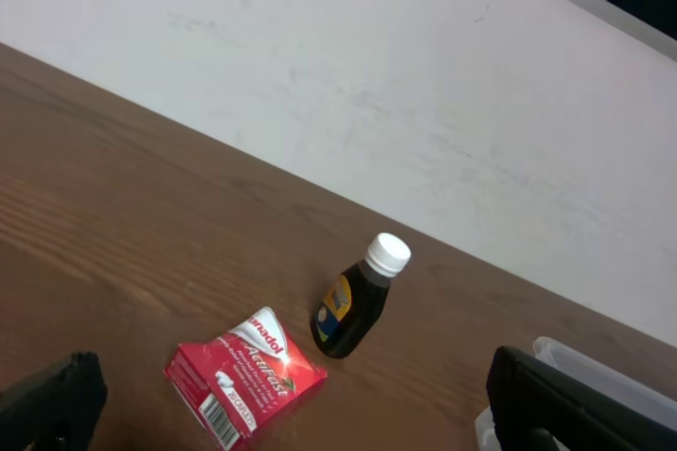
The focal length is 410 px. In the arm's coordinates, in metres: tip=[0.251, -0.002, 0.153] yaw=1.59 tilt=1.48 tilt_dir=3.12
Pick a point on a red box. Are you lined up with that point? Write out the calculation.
Red box: at (246, 375)
Spot straight below the gripper: below the picture
Offset right in the picture ≈ 0.035 m
Offset up in the picture ≈ 0.103 m
Picture right, in the arm's axes = (cos(yaw), sin(yaw)) = (cos(1.59), sin(1.59)) = (-0.019, 1.000)
Picture up, in the arm's axes = (-sin(yaw), cos(yaw)) = (-1.000, -0.019)
Move = offset right · picture right + offset up · picture up = 0.035 · (-0.019, 1.000) + 0.103 · (-1.000, -0.019) = (-0.104, 0.033) m
New position = tip + move = (0.251, -0.002) + (-0.104, 0.033) = (0.147, 0.031) m
Length of the move = √((-0.104)² + 0.033²) = 0.109 m
Lined up (within 0.02 m)? 0.109 ≥ 0.02, so no
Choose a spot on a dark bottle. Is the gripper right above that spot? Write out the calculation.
Dark bottle: at (356, 307)
Spot straight below the gripper: below the picture
Offset right in the picture ≈ 0.112 m
Offset up in the picture ≈ 0.176 m
Picture right, in the arm's axes = (cos(yaw), sin(yaw)) = (cos(1.59), sin(1.59)) = (-0.019, 1.000)
Picture up, in the arm's axes = (-sin(yaw), cos(yaw)) = (-1.000, -0.019)
Move = offset right · picture right + offset up · picture up = 0.112 · (-0.019, 1.000) + 0.176 · (-1.000, -0.019) = (-0.178, 0.109) m
New position = tip + move = (0.251, -0.002) + (-0.178, 0.109) = (0.073, 0.107) m
Length of the move = √((-0.178)² + 0.109²) = 0.209 m
Lined up (within 0.02 m)? 0.209 ≥ 0.02, so no
